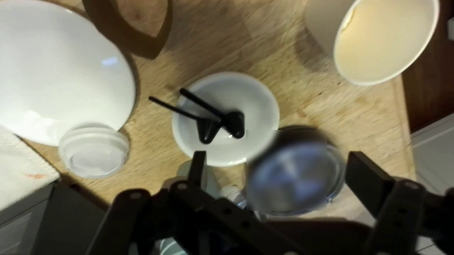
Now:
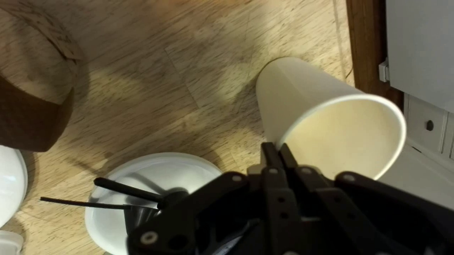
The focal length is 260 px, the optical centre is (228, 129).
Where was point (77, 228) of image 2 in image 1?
[163, 141]
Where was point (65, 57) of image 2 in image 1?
out of view
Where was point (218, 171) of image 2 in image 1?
[268, 91]
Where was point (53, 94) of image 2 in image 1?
[150, 29]
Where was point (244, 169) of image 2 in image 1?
[290, 97]
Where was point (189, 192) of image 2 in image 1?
[245, 113]
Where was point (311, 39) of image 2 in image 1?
out of view
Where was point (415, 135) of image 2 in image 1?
out of view
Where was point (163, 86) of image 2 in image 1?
[225, 20]
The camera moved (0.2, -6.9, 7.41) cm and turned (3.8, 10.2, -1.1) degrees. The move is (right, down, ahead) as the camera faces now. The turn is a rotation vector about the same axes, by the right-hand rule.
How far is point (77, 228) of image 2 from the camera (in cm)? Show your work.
In image 1: (163, 141)
Lens distortion: small
Corrected for the turn = (163, 141) rotated by (-3.8, -10.2, 1.1) degrees = (110, 158)
Parallax in y = 158 - 228 = -70 px
Pixels from centre = 158 - 129 = 29 px
Depth = (focal length · move down - pixels from centre · move ahead) / parallax = (260 · (-6.9) - 29 · 7.41) / (-70) = (-1794 - 214.89) / (-70) = -2008.89 / (-70) = 28.7 cm
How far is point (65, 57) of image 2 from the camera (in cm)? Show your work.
In image 1: out of view, so can't triangulate
Depth by eye ≈ 14.4 cm
